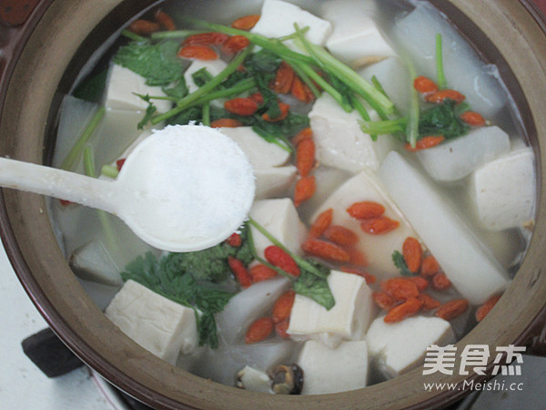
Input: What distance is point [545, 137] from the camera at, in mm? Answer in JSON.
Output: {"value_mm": 374}
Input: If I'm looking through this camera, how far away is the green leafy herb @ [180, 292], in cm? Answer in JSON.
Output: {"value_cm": 36.6}
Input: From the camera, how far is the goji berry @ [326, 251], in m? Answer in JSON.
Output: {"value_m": 0.375}
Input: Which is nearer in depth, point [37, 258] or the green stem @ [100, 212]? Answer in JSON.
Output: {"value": "point [37, 258]"}
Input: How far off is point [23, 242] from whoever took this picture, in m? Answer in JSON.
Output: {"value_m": 0.323}
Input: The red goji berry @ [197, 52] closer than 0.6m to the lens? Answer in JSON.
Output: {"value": true}
